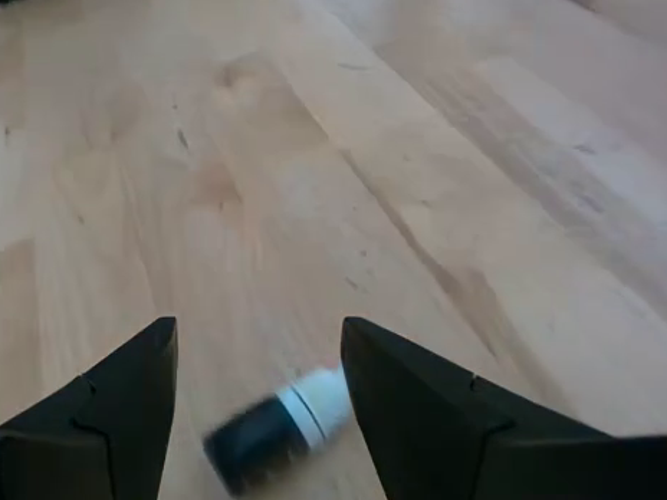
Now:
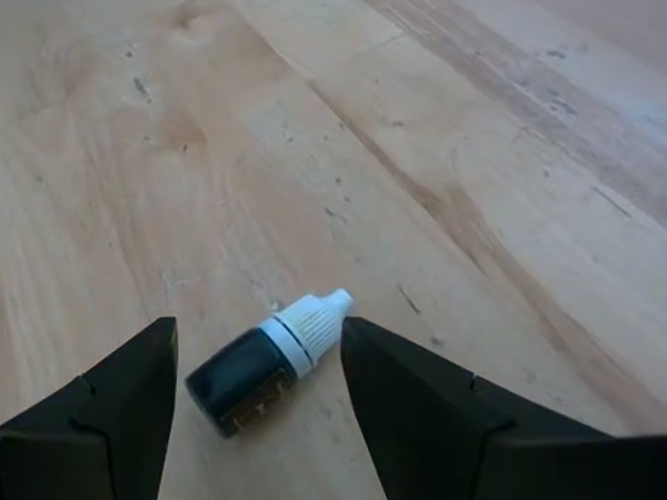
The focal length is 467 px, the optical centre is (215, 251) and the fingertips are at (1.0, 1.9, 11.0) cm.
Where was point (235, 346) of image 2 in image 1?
[252, 413]
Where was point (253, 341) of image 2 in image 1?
[269, 408]
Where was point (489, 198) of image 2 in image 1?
[509, 287]
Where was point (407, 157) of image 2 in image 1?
[431, 237]
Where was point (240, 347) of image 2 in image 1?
[257, 413]
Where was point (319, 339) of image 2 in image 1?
[332, 413]
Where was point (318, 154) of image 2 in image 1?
[346, 225]
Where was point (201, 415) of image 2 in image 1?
[214, 474]
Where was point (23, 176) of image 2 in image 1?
[66, 214]
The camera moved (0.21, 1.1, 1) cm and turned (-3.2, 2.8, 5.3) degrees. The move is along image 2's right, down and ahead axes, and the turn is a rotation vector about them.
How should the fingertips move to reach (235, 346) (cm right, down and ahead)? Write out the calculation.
In image 1: (252, 413)
Lens distortion: small
With the camera's turn undone = (252, 413) rotated by (3.2, -2.8, -5.3) degrees = (242, 381)
Disparity in y = 381 − 346 = 35 px
Pixels from centre = 381 − 251 = 130 px
Depth = (focal length × move down − pixels from centre × move ahead) / disparity = (467 × 1.1 − 130 × 1) / 35 = (513.7 − 130) / 35 = 383.7 / 35 = 11.0 cm
Right of the camera = (x − centre x) × depth / focal length = (235 − 215) × 11.0 / 467 = 0.5 cm
Down from the camera = (y − centre y) × depth / focal length = (346 − 251) × 11.0 / 467 = 2.2 cm
From the fingertips = (right, down, depth) − fingertips = (0.5, 2.2, 11.0) − (1.0, 1.9, 11.0) = (-0.5, 0.3, 0.0) cm
Is that point where the fingertips would close? yes
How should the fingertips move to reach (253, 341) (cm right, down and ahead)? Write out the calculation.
In image 1: (269, 408)
Lens distortion: small
With the camera's turn undone = (269, 408) rotated by (3.2, -2.8, -5.3) degrees = (258, 374)
Disparity in y = 374 − 341 = 33 px
Pixels from centre = 374 − 251 = 123 px
Depth = (focal length × move down − pixels from centre × move ahead) / disparity = (467 × 1.1 − 123 × 1) / 33 = (513.7 − 123) / 33 = 390.7 / 33 = 11.8 cm
Right of the camera = (x − centre x) × depth / focal length = (253 − 215) × 11.8 / 467 = 1.0 cm
Down from the camera = (y − centre y) × depth / focal length = (341 − 251) × 11.8 / 467 = 2.3 cm
From the fingertips = (right, down, depth) − fingertips = (1.0, 2.3, 11.8) − (1.0, 1.9, 11.0) = (0.0, 0.4, 0.8) cm
Is that point where the fingertips would close? maybe
